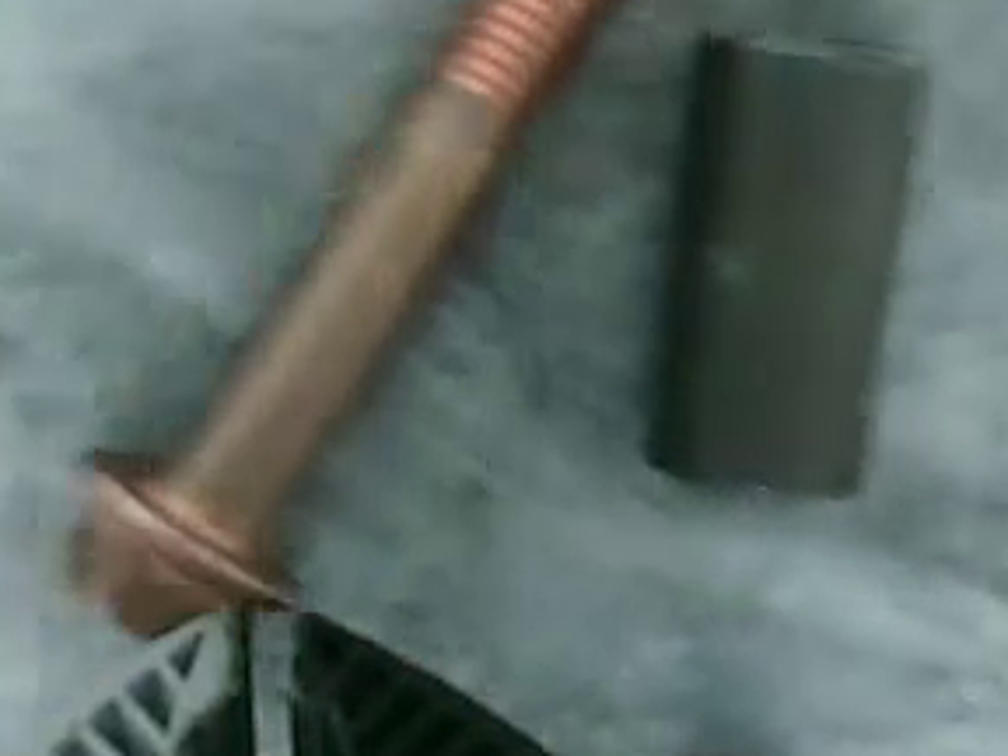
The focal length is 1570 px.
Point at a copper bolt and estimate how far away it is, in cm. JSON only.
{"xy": [379, 229], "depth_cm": 12.9}
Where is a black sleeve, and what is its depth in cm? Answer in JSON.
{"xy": [782, 264], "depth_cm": 12.9}
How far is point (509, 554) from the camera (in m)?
0.141
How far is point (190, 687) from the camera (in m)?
0.115
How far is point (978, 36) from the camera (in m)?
0.138
